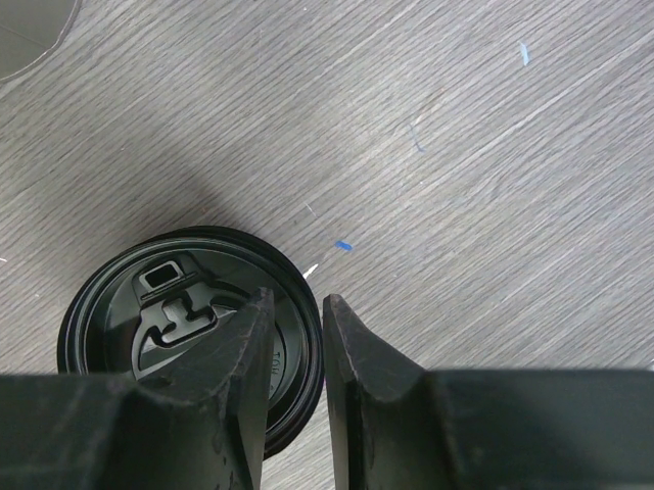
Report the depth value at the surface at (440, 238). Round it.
21 centimeters

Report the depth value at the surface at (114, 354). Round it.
16 centimeters

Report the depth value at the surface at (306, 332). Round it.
17 centimeters

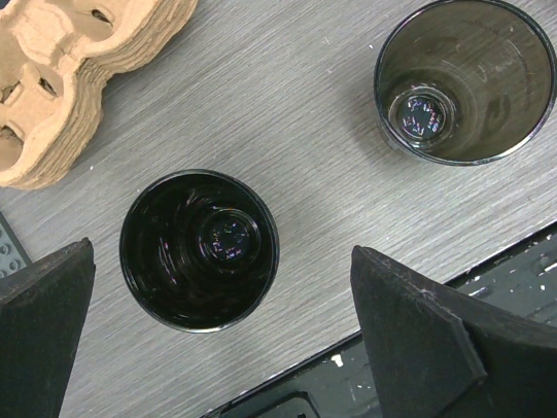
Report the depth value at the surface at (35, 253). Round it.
36 centimeters

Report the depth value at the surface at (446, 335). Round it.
9 centimeters

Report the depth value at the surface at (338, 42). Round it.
34 centimeters

